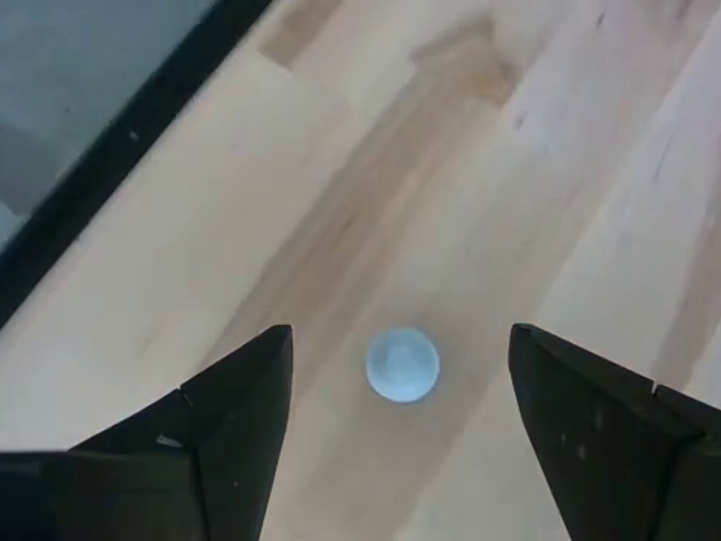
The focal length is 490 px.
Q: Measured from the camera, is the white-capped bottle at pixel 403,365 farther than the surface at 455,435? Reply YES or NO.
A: NO
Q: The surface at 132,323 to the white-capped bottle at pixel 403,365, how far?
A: Approx. 9.7 centimetres
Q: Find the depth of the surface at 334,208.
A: Approx. 16.3 centimetres
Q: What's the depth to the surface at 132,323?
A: Approx. 15.9 centimetres
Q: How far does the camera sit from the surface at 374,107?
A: Approx. 17.2 centimetres
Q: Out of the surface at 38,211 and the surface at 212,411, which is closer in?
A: The surface at 212,411
